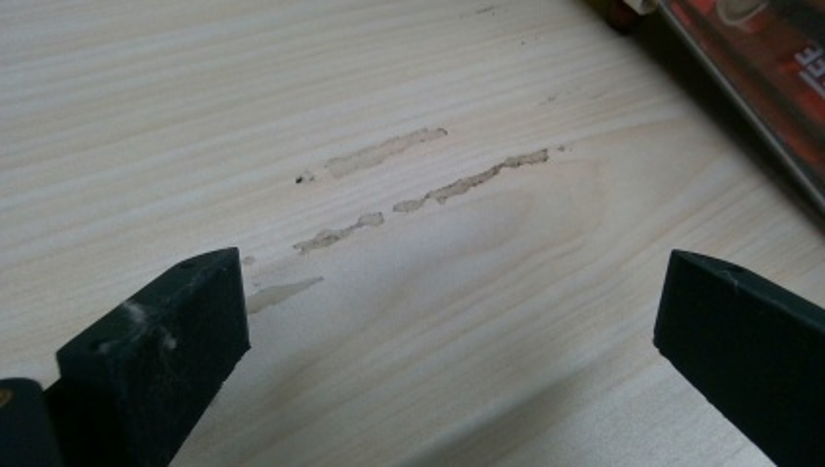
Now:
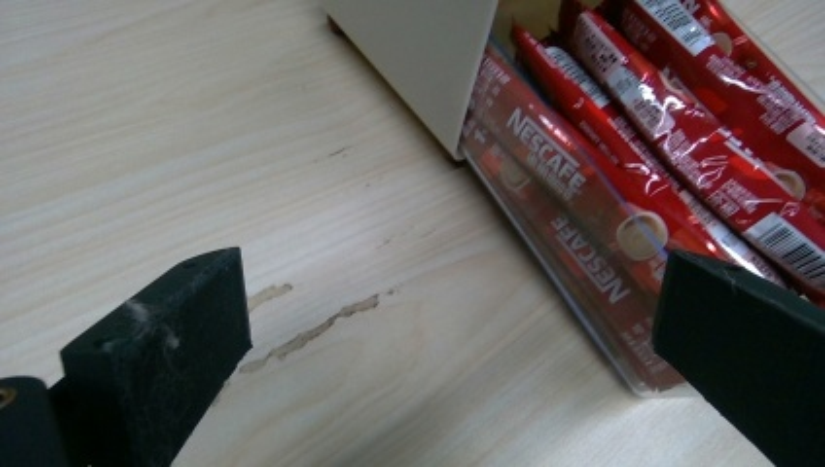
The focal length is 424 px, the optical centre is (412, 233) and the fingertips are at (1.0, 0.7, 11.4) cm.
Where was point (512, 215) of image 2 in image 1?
[718, 69]
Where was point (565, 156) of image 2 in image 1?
out of view
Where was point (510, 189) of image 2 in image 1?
[730, 25]
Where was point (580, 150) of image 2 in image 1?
out of view
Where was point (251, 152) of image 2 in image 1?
[390, 2]
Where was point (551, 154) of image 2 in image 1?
out of view
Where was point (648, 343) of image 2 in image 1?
out of view
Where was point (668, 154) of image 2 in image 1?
out of view
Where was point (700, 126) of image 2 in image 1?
out of view
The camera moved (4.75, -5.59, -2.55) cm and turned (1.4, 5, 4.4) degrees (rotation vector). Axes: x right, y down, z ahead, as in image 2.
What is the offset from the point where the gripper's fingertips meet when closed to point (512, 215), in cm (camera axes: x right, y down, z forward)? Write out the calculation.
In image 1: (718, 69)
Lens distortion: small
With the camera's turn undone = (718, 69) rotated by (-1.4, -5, -4.4) degrees = (651, 69)
Disparity in y = 69 - 215 = -146 px
Pixels from centre = 69 - 233 = -164 px
Depth = (focal length · move down - pixels from centre · move ahead) / disparity = (424 · (-5.59) - (-164) · (-2.55)) / (-146) = (-2370.16 - 418.2) / (-146) = -2788.36 / (-146) = 19.1 cm
Right of the camera = (x - centre x) · depth / focal length = (512 - 412) · 19.1 / 424 = 4.5 cm
Down from the camera = (y - centre y) · depth / focal length = (215 - 233) · 19.1 / 424 = -0.8 cm
From the fingertips = (right, down, depth) - fingertips = (4.5, -0.8, 19.1) - (1.0, 0.7, 11.4) = (3.5, -1.5, 7.7) cm
Would the fingertips close on that exact spot? no
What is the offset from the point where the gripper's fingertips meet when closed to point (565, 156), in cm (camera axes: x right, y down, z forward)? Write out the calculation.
In image 1: out of view, so can't triangulate
Estimated depth ≈ 14.7 cm
Right of the camera = (x - centre x) · depth / focal length = (565 - 412) · 14.7 / 424 = 5.3 cm
Down from the camera = (y - centre y) · depth / focal length = (156 - 233) · 14.7 / 424 = -2.7 cm
From the fingertips = (right, down, depth) - fingertips = (5.3, -2.7, 14.7) - (1.0, 0.7, 11.4) = (4.3, -3.4, 3.3) cm
Would the fingertips close on that exact spot? no
